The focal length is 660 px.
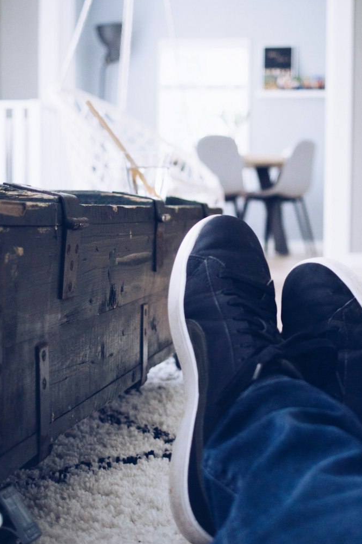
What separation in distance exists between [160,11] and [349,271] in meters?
5.99

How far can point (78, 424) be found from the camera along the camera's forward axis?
955 millimetres

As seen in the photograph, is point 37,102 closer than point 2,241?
No

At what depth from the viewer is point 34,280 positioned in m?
0.59

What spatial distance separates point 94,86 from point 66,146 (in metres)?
4.23

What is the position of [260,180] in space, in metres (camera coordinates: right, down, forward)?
(0.61, -0.70, 5.05)

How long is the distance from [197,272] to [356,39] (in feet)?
10.8

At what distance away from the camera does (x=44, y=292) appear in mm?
619

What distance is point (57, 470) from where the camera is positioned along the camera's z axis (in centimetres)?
79

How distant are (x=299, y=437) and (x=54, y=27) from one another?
149 inches

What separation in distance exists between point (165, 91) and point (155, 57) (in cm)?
33

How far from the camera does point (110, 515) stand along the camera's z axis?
666mm

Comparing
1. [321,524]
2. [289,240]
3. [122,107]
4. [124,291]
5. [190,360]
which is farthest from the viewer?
[289,240]

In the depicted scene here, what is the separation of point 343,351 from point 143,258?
1.27 feet

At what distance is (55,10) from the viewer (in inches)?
150

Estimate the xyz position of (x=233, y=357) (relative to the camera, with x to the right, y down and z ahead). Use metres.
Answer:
(0.05, 0.08, 0.61)

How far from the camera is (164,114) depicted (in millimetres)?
6391

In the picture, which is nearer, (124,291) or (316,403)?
(316,403)

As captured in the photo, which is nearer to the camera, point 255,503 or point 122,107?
point 255,503

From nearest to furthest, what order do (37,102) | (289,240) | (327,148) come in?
(37,102) → (327,148) → (289,240)

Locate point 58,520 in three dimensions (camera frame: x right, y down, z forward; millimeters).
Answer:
(-120, 243, 659)

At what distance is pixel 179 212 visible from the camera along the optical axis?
1181 mm

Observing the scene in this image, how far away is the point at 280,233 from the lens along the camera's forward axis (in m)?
5.15
